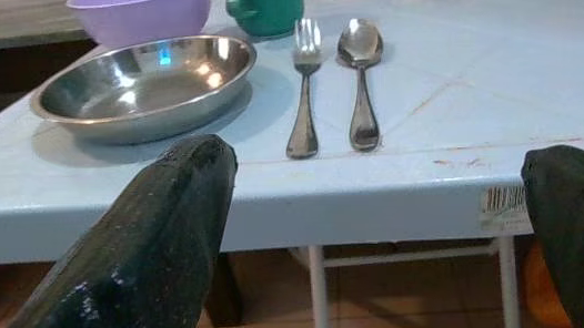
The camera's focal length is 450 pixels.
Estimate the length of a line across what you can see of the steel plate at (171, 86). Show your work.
Actual size ≈ 13.9 cm
Endpoints: (38, 115), (250, 70)
Size in pixels = √((250 - 38)² + (115 - 70)²) = 217 px
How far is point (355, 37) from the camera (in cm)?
39.1
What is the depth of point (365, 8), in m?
0.54
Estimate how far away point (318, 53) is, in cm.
38.5
